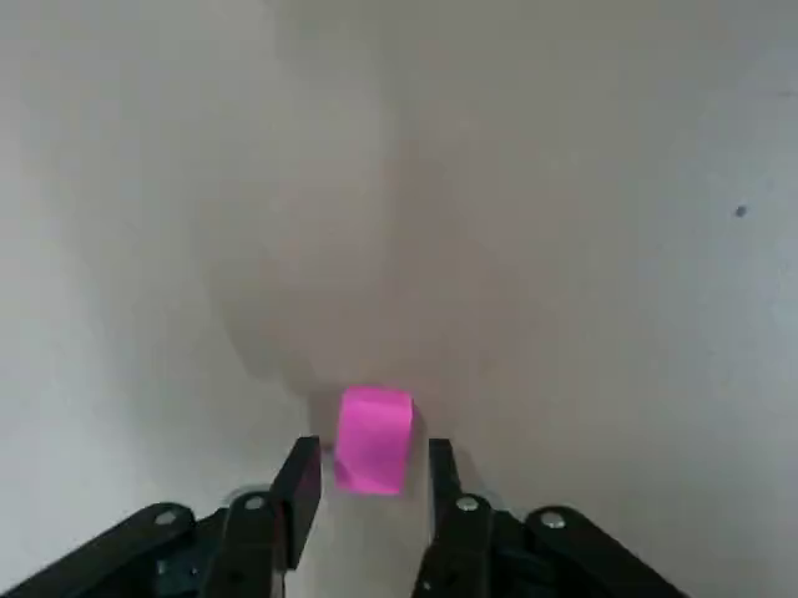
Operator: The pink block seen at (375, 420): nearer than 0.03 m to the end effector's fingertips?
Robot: yes
